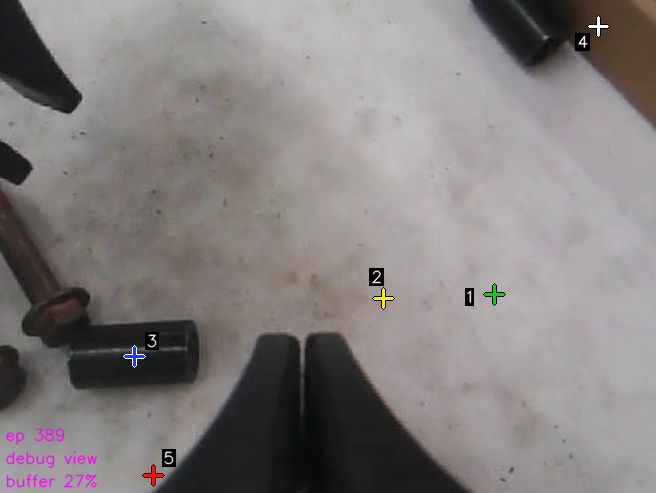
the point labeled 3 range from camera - 0.208 meters
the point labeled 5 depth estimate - 0.213 meters
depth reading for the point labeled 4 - 0.230 meters
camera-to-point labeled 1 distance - 0.227 meters
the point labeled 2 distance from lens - 0.227 meters
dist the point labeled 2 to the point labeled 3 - 0.076 meters
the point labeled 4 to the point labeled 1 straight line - 0.091 meters
